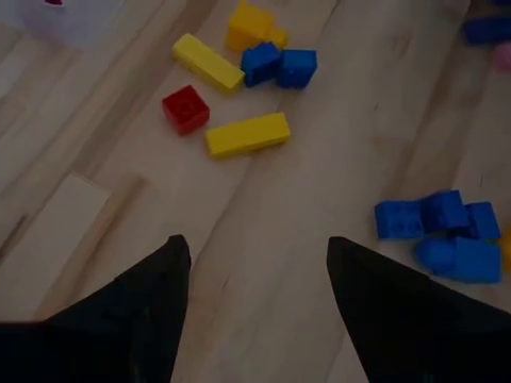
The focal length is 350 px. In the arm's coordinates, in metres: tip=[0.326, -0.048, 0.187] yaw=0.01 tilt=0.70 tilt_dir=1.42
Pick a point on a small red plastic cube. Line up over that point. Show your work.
Small red plastic cube: pixel (184, 109)
Going straight down, the gripper lands at: (214, 292)
Error right in the picture ≈ -0.031 m
Error up in the picture ≈ 0.155 m
Picture right, in the arm's axes = (cos(yaw), sin(yaw)) = (cos(0.01), sin(0.01)) = (1.000, 0.010)
Picture up, in the arm's axes = (-sin(yaw), cos(yaw)) = (-0.010, 1.000)
Move = error right × picture right + error up × picture up = -0.031 × (1.000, 0.010) + 0.155 × (-0.010, 1.000) = (-0.033, 0.155) m
Goal = tip + move = (0.326, -0.048) + (-0.033, 0.155) = (0.293, 0.107) m
Distance to move = √((-0.033)² + 0.155²) = 0.158 m
Lined up before the move (within 0.02 m)? 0.158 ≥ 0.02, so no
